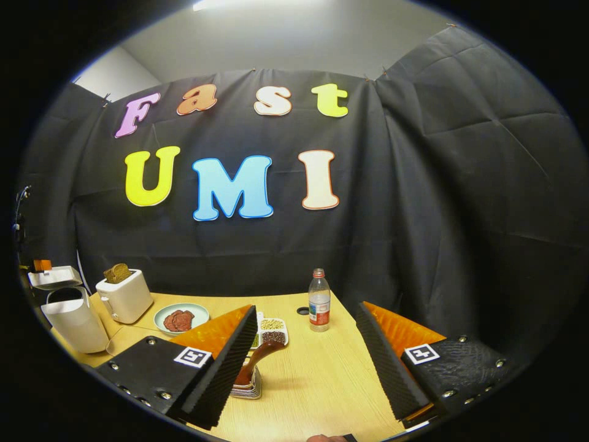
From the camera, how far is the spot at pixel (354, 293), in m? 0.825 m.
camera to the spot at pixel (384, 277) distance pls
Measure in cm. 78.3 cm.
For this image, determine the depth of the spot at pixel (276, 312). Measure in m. 0.624 m.
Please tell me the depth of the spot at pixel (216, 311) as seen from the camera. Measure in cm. 61.3 cm.
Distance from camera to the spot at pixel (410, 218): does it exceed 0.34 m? Yes.
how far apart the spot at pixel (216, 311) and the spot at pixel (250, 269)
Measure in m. 0.275 m.
